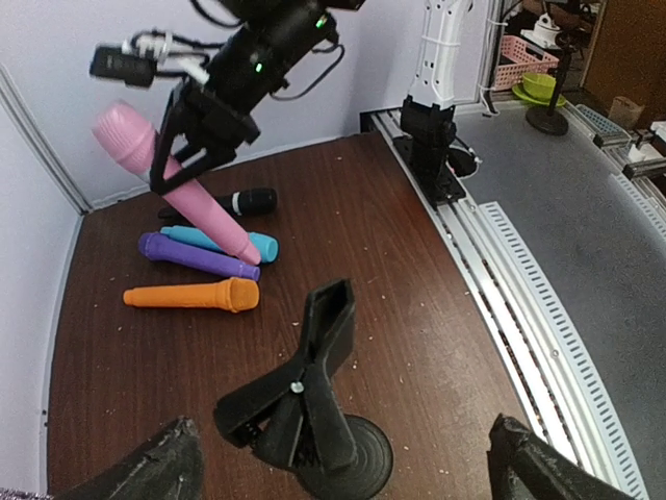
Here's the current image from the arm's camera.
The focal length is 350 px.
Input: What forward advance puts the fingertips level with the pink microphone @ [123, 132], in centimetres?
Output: The pink microphone @ [123, 132] is 19.0 cm ahead.
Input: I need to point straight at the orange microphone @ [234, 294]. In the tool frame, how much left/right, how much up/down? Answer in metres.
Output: It's 0.152 m left and 0.146 m down in the gripper's frame.
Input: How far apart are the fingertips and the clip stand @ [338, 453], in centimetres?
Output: It measures 1.1 cm.
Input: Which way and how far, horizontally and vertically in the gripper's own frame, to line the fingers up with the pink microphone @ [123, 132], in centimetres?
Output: The sideways and vertical offset from the gripper's axis to the pink microphone @ [123, 132] is 18.0 cm left and 8.5 cm up.
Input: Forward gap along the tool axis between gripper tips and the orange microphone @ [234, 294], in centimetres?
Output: Looks like 33.9 cm.
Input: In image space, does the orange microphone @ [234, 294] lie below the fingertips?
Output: No.
